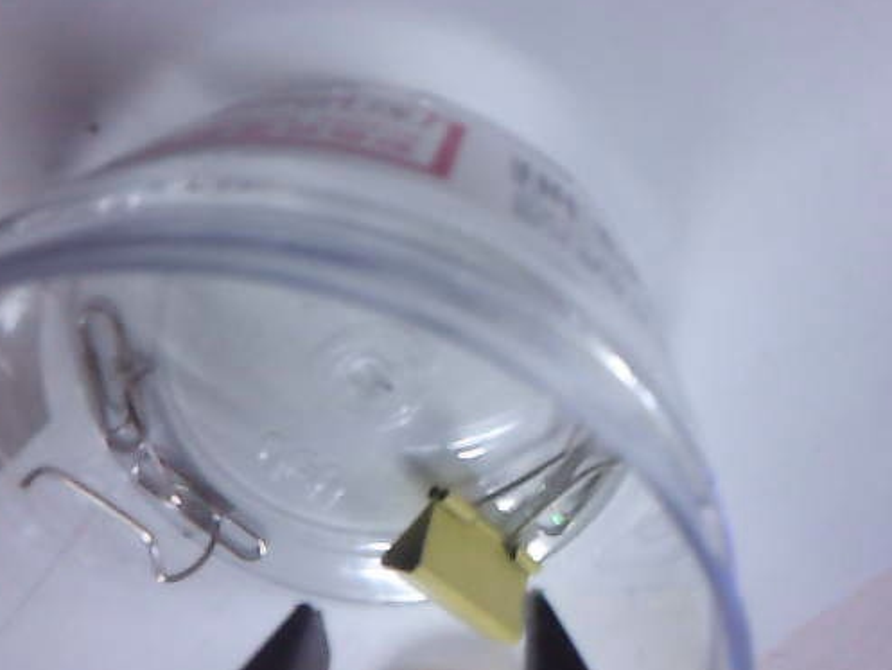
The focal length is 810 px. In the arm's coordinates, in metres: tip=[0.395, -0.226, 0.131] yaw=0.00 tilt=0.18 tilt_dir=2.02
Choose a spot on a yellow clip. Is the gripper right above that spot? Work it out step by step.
Yellow clip: at (463, 568)
Spot straight below the gripper: (474, 426)
Gap right in the image: about 0.000 m
Gap up in the image: about -0.021 m
Image right, in the arm's axes = (cos(yaw), sin(yaw)) = (cos(0.00), sin(0.00)) = (1.000, 0.000)
Image up, in the arm's axes = (-sin(yaw), cos(yaw)) = (0.000, 1.000)
Move = gap right * image right + gap up * image up = 0.000 * (1.000, 0.000) + (-0.021) * (0.000, 1.000) = (0.000, -0.021) m
Target = tip + move = (0.395, -0.226) + (0.000, -0.021) = (0.395, -0.247) m
Distance to move = sqrt(0.000^2 + (-0.021)^2) = 0.021 m
Lined up (within 0.02 m)? 0.021 >= 0.02, so no
